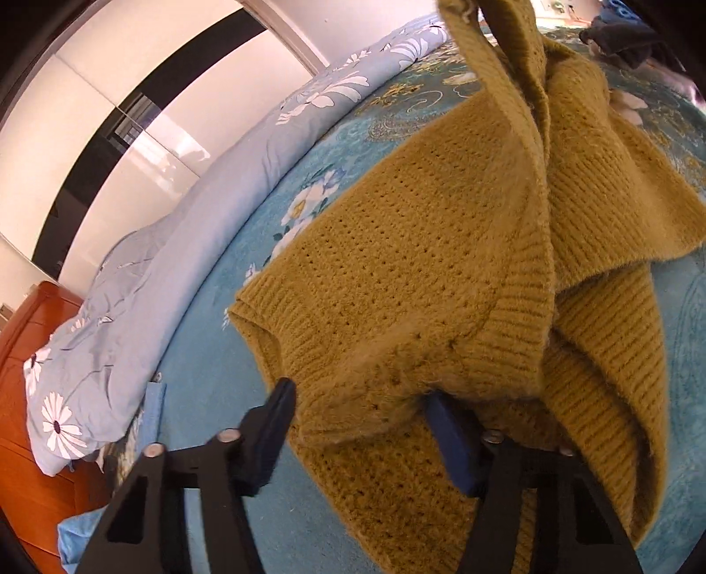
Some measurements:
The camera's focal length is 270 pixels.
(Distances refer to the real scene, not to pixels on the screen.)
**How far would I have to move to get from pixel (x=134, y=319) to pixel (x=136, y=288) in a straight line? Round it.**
Approx. 0.18 meters

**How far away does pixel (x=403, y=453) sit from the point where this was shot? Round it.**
Approx. 0.12 meters

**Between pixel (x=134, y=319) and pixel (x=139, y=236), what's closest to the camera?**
Pixel (x=134, y=319)

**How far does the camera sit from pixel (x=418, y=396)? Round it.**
Approx. 0.11 meters

